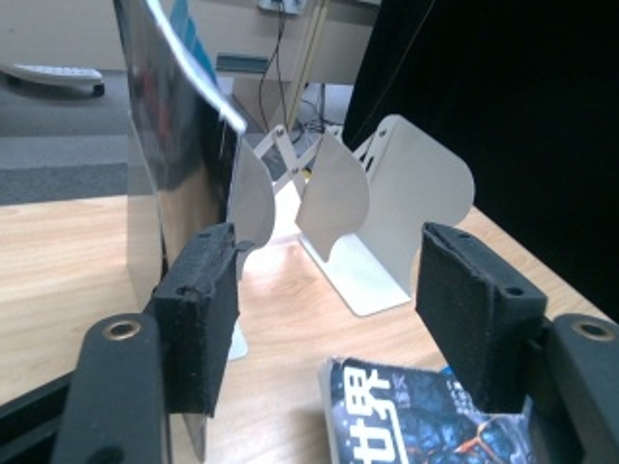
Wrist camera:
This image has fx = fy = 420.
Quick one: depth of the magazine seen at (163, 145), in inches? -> Around 8.3 inches.
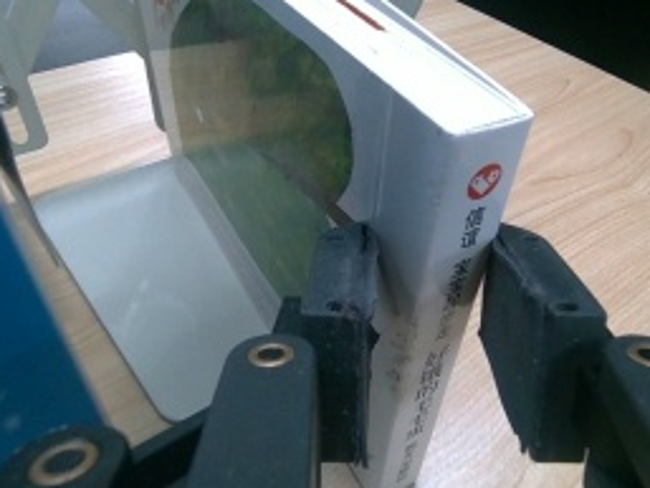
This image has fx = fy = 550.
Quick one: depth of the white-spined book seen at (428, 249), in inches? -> Around 3.3 inches.
